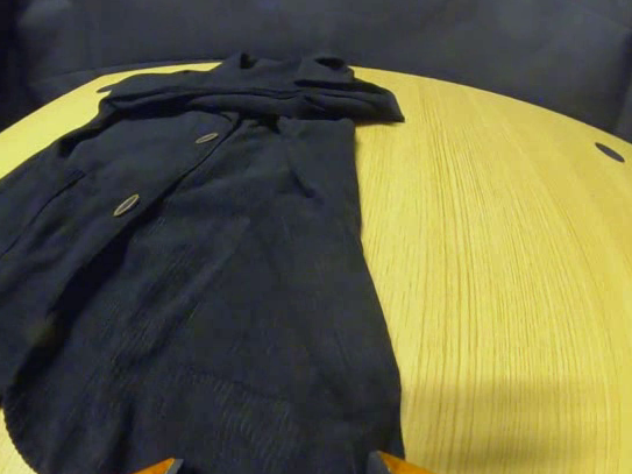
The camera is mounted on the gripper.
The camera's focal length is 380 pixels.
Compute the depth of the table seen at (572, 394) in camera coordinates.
about 6.1 inches
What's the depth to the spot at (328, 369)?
about 6.2 inches
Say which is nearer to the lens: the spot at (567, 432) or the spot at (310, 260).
the spot at (567, 432)
